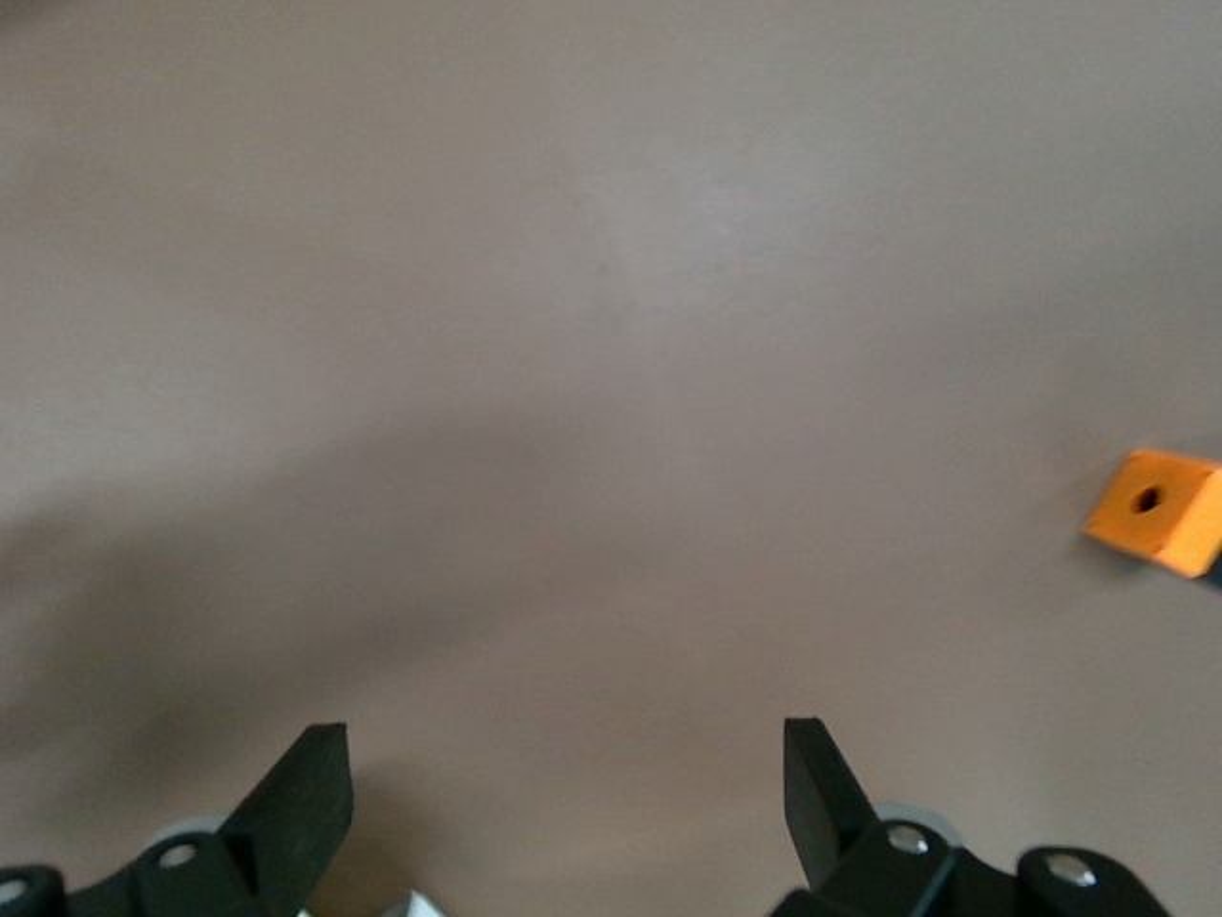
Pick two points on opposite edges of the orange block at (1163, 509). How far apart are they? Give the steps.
True size: about 7.9 cm
Endpoints: (1144, 559), (1185, 456)
Apparent size = sqrt((1185 - 1144)^2 + (559 - 456)^2) = 111 px
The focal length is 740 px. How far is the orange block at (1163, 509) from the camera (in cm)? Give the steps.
Distance = focal length * true size / apparent size = 740 * 7.9 / 111 = 52.7 cm
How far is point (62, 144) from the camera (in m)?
0.467
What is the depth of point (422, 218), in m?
0.491
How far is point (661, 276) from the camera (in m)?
0.509
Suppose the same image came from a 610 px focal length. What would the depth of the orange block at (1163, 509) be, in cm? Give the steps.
Distance = focal length * true size / apparent size = 610 * 7.9 / 111 = 43.4 cm
